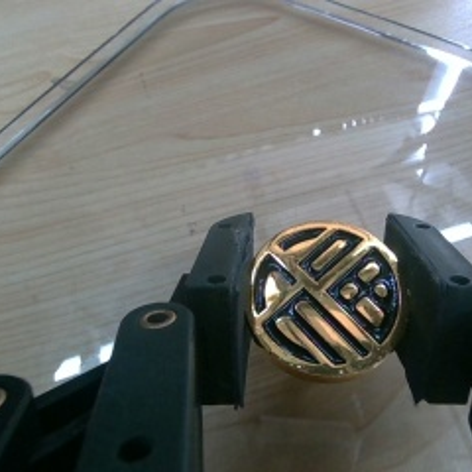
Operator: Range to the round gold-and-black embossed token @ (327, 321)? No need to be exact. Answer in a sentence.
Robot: The z-distance from the camera to the round gold-and-black embossed token @ (327, 321) is 8 centimetres.
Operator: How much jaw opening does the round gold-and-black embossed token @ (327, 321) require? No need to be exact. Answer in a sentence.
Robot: For the round gold-and-black embossed token @ (327, 321), the width is 3 centimetres.
